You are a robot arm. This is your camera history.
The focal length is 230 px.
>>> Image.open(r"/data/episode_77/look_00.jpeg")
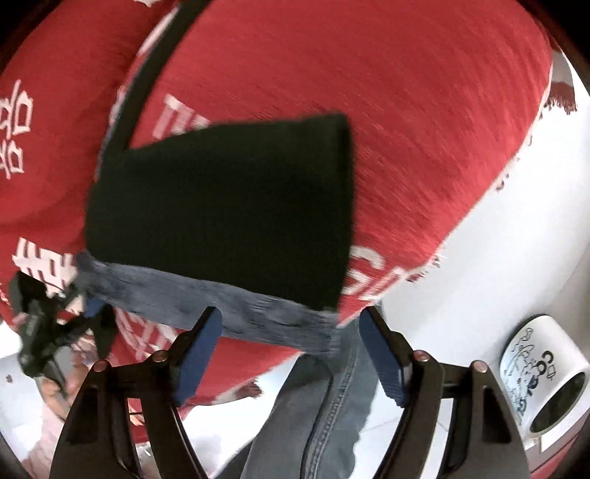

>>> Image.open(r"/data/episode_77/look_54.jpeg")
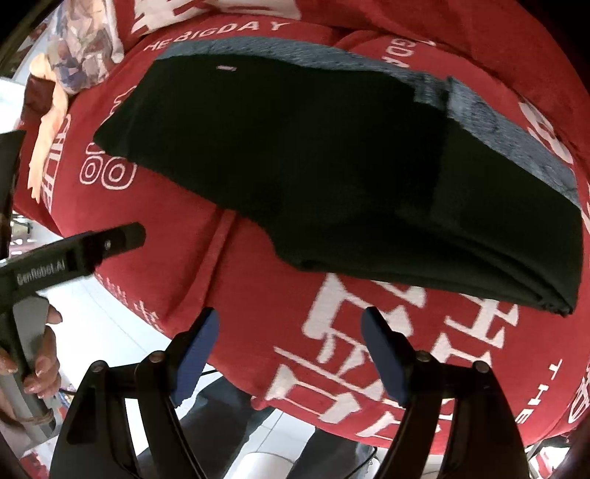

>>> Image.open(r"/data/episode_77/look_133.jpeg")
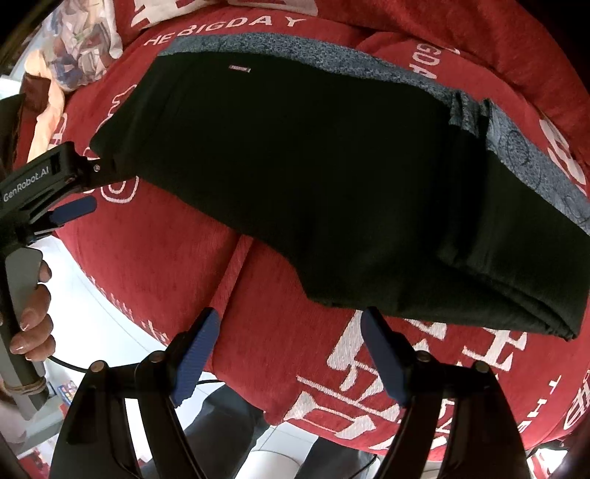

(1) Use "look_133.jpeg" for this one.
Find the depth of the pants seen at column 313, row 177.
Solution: Depth: 15.6 cm.
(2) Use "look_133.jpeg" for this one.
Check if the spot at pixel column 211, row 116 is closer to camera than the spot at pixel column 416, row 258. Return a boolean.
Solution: False
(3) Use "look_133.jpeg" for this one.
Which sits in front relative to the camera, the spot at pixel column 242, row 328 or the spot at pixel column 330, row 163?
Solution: The spot at pixel column 330, row 163 is nearer.
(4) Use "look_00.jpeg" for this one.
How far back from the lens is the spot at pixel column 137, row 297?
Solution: I'd estimate 18.6 cm.
